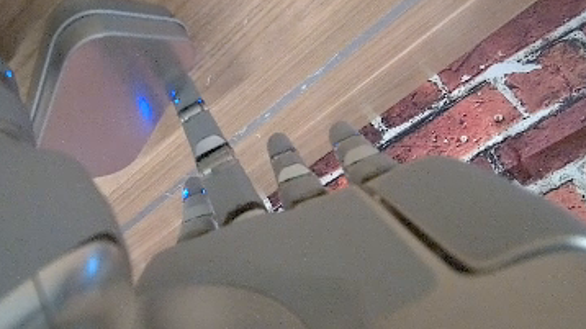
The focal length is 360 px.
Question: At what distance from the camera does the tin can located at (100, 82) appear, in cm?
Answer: 12.8 cm

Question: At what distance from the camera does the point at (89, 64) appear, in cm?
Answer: 11.6 cm

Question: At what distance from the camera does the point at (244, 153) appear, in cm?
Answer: 35.2 cm

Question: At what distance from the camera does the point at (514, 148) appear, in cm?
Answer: 52.3 cm

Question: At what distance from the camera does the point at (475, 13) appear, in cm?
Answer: 41.4 cm

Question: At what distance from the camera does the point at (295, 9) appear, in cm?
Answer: 20.7 cm

